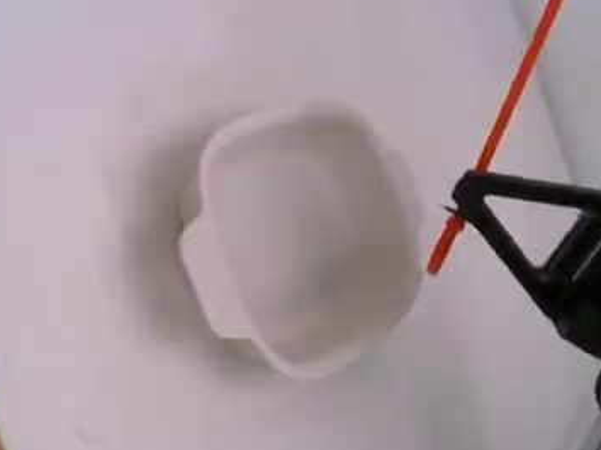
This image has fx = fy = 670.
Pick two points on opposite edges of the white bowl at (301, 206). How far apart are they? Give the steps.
Actual size ≈ 15.1 cm
Edges: (261, 112), (345, 365)
Size in pixels = √((345 - 261)² + (365 - 112)²) = 267 px
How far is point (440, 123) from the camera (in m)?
0.625
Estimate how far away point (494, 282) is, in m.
0.639
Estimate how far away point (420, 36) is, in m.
0.633
